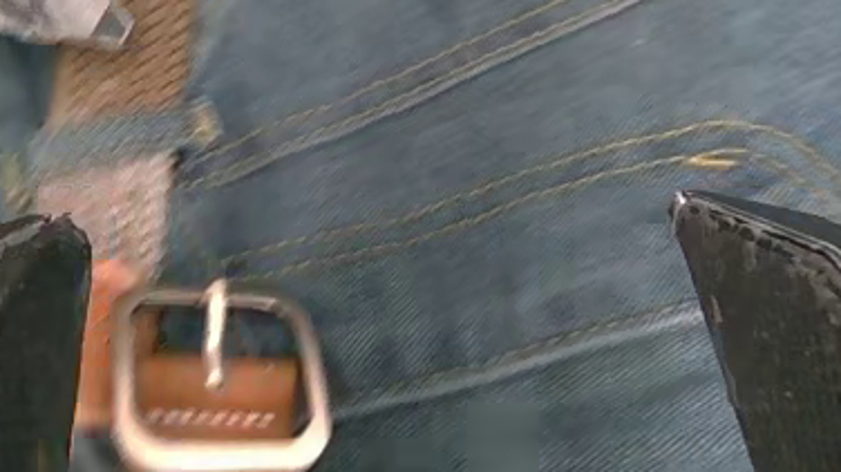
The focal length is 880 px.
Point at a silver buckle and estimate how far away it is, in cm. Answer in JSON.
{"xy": [153, 455], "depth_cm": 15.9}
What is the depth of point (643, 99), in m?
0.215
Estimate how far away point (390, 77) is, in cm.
23.3
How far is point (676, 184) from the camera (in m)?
0.204
